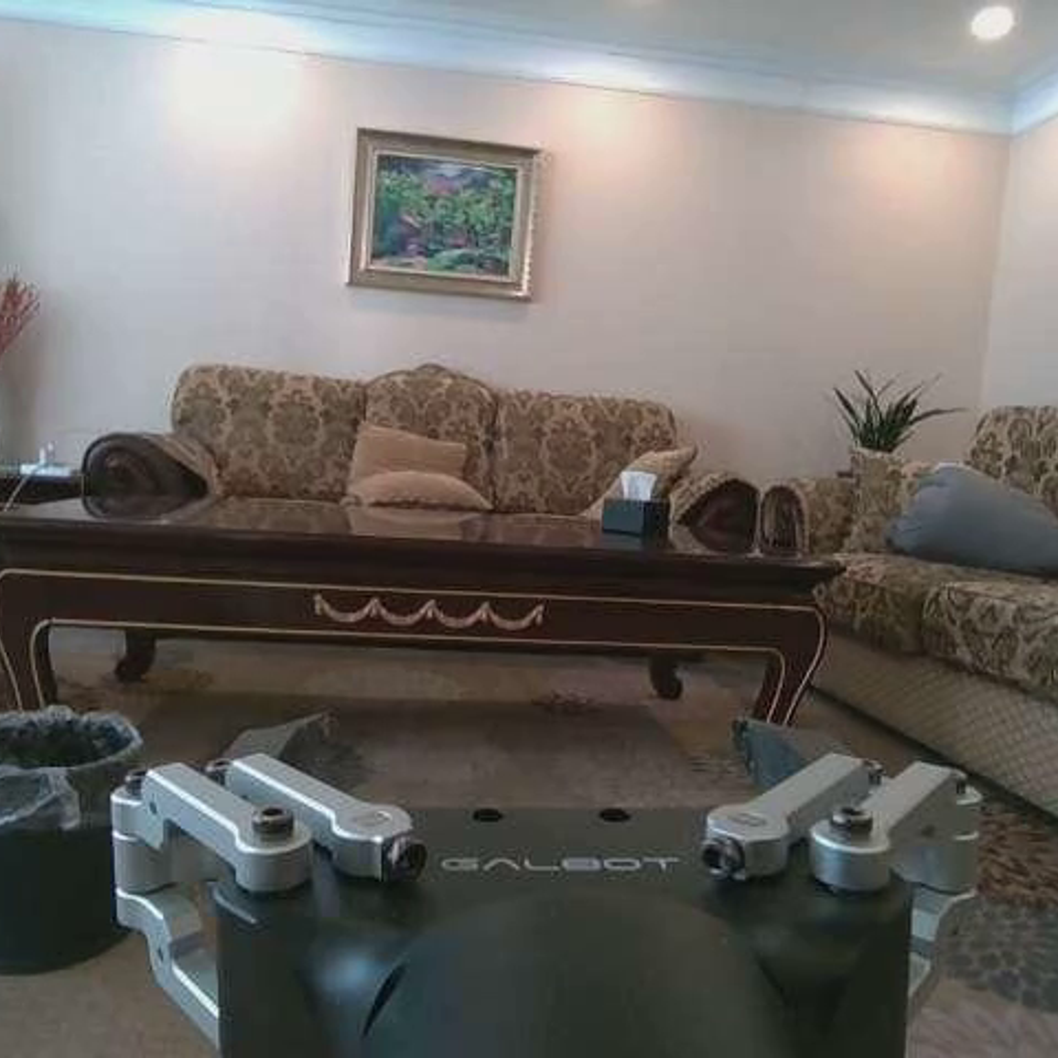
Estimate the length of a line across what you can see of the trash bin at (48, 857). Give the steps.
Real size ≈ 34.8 cm
Edges: (40, 711), (55, 969)
Apparent size = sqrt((55 - 40)^2 + (969 - 711)^2) = 258 px
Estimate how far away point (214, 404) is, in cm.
342.3
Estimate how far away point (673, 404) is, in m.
3.93
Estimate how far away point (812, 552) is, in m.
2.68
